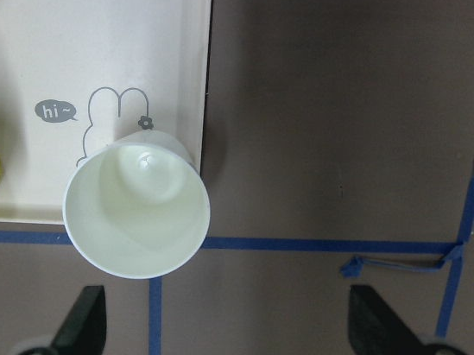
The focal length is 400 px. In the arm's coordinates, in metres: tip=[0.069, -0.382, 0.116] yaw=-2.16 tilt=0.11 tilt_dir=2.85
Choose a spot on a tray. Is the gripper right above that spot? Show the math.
Tray: pixel (78, 52)
Spot straight below the gripper: (211, 186)
Offset right in the picture ≈ -0.088 m
Offset up in the picture ≈ 0.099 m
Picture right, in the arm's axes = (cos(yaw), sin(yaw)) = (cos(-2.16), sin(-2.16)) = (-0.556, -0.831)
Picture up, in the arm's axes = (-sin(yaw), cos(yaw)) = (0.831, -0.556)
Move = offset right × picture right + offset up × picture up = -0.088 × (-0.556, -0.831) + 0.099 × (0.831, -0.556) = (0.131, 0.018) m
New position = tip + move = (0.069, -0.382) + (0.131, 0.018) = (0.200, -0.364) m
Distance to move = √(0.131² + 0.018²) = 0.132 m
Lined up (within 0.02 m)? 0.132 ≥ 0.02, so no
